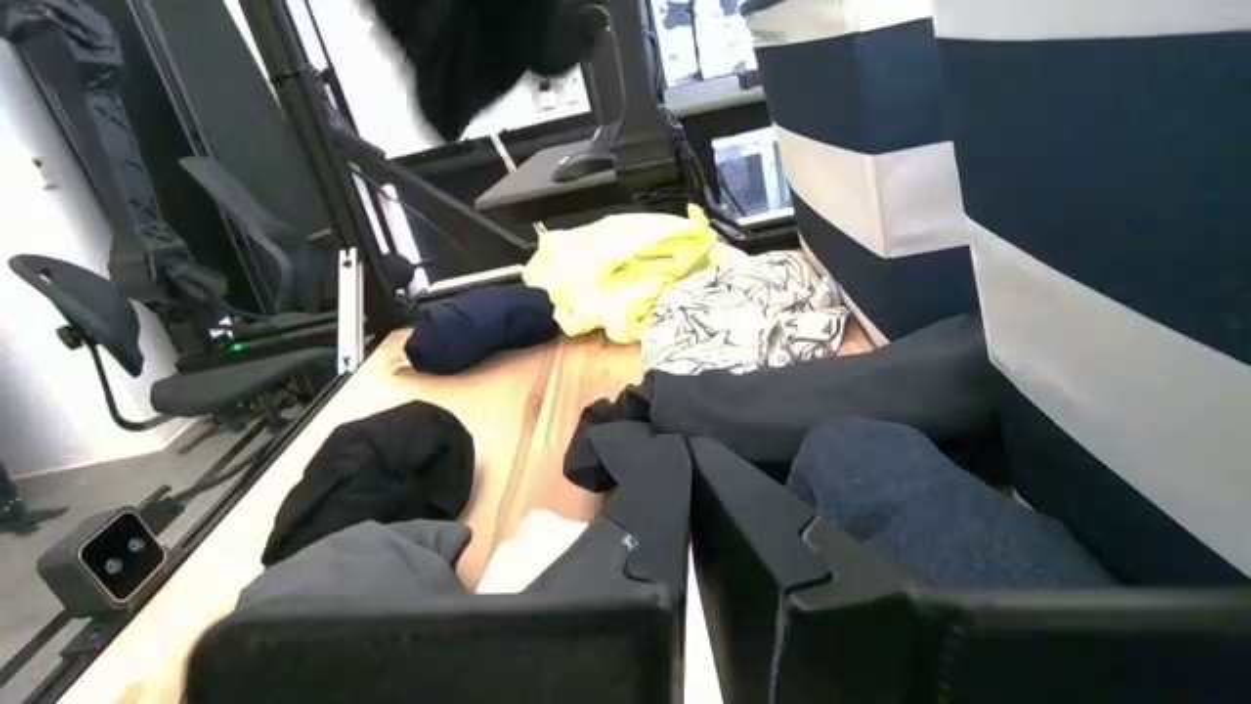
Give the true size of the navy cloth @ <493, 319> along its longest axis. It comes to about 14.8 cm.
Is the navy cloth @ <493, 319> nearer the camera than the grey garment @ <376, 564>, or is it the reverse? The grey garment, by the look of it.
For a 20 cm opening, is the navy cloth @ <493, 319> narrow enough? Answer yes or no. yes
